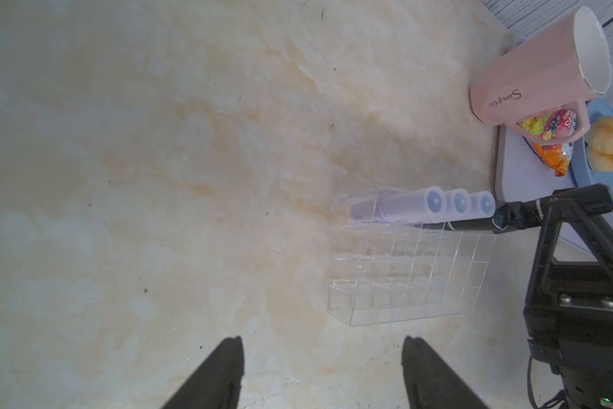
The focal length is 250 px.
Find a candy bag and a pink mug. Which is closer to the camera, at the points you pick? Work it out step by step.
Candy bag: pixel (554, 124), depth: about 32.5 cm
Pink mug: pixel (554, 71), depth: about 24.4 cm
Comparison: 24.4 < 32.5
Answer: pink mug
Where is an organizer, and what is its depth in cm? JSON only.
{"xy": [405, 272], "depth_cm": 25.9}
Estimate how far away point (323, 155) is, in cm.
23.1
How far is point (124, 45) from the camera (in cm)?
17.3
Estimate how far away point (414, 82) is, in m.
0.29
